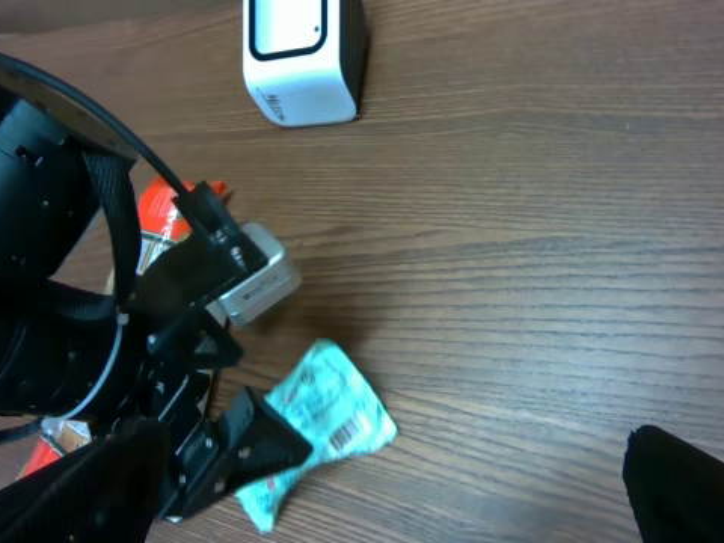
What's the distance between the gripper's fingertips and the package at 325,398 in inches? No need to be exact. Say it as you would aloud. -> ten inches
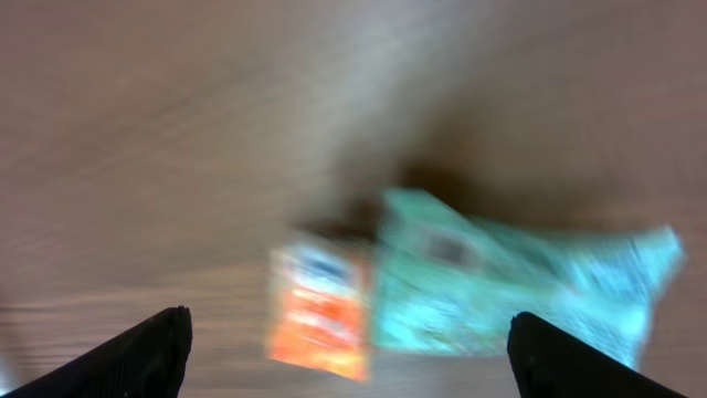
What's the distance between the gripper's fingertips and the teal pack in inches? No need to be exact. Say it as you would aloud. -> five inches
